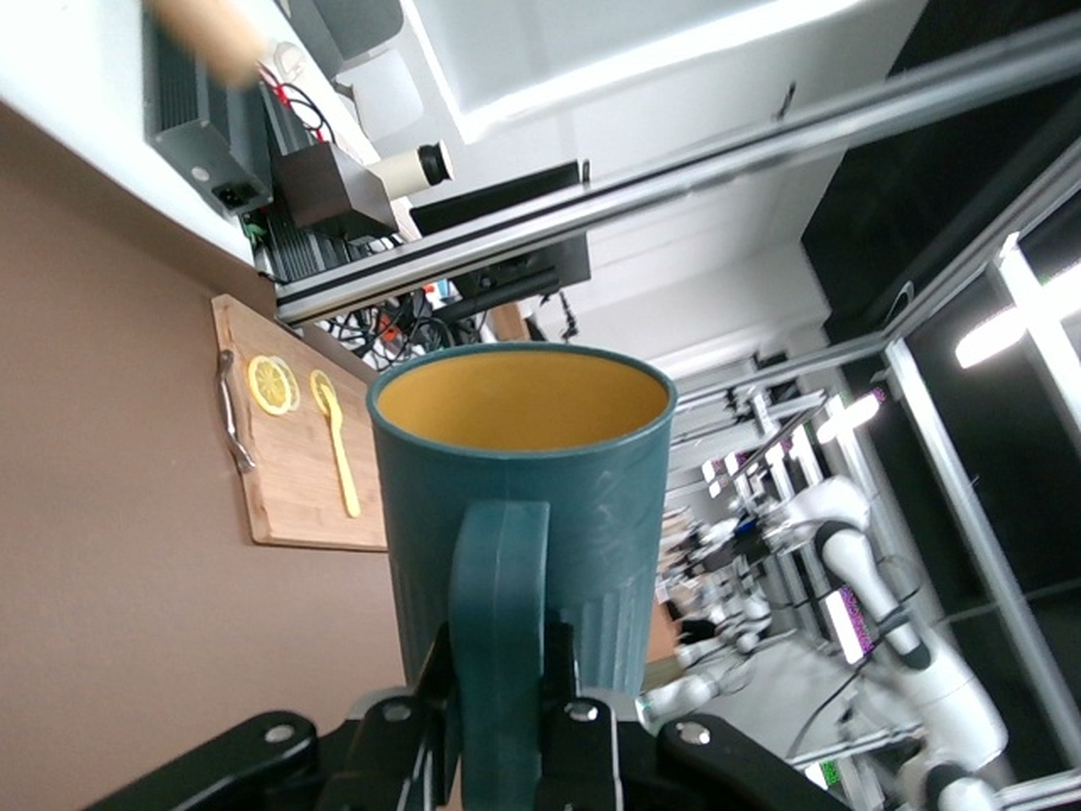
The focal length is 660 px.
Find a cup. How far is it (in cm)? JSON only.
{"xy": [516, 524], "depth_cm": 13.1}
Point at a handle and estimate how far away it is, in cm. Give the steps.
Pixel: (500, 553)
Edges: (453, 654), (542, 657)
Span in the image = √((542 - 453)² + (657 - 654)²) = 89 px
Physical span ≈ 1.7 cm
Depth = focal length · physical span / span in the image = 660 · 1.7 / 89 = 12.6 cm
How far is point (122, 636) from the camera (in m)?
0.390
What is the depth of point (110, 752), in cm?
35.7
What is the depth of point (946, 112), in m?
0.708
